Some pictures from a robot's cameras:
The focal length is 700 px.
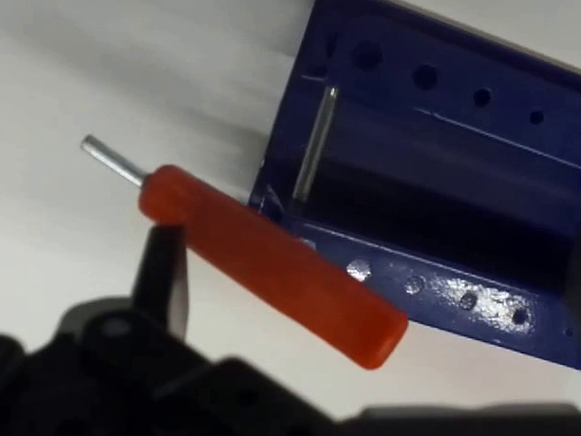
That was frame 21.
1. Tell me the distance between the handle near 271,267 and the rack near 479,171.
17.8 centimetres
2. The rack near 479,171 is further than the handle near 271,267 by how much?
14.8 centimetres
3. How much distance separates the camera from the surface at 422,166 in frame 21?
32.6 centimetres
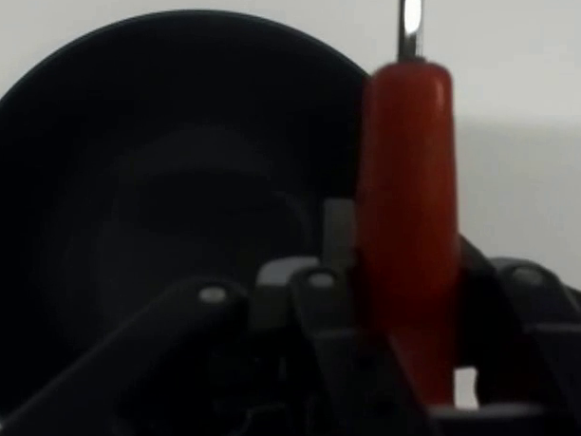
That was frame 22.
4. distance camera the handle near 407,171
13.8 centimetres
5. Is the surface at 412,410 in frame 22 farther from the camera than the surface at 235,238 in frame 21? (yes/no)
no
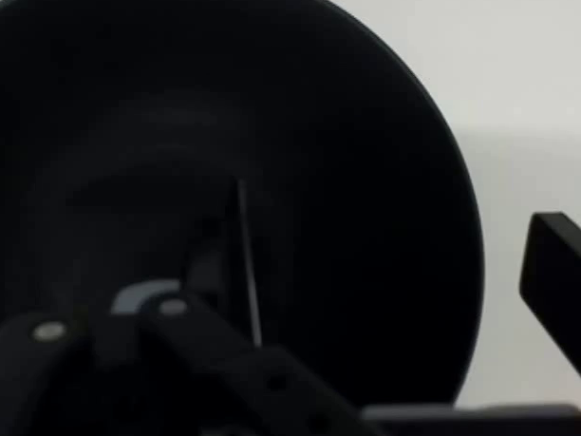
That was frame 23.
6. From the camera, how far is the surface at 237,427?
8.9 centimetres
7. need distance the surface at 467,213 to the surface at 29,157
16.3 centimetres
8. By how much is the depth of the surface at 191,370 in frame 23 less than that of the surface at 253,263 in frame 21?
8.7 centimetres
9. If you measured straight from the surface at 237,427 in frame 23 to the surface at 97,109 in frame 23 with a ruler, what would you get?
20.9 centimetres
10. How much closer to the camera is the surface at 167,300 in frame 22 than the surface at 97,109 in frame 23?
15.2 centimetres
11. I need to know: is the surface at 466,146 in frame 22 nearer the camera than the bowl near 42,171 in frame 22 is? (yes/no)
no
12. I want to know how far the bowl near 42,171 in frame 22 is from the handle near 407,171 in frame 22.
20.7 centimetres
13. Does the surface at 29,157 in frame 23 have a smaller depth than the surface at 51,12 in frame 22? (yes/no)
yes
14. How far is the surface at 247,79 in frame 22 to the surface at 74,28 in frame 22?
11.9 centimetres
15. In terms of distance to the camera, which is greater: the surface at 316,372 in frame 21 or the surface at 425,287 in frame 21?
the surface at 316,372 in frame 21
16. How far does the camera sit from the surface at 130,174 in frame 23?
28.5 centimetres
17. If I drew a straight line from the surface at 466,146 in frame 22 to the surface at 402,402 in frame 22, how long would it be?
28.8 centimetres
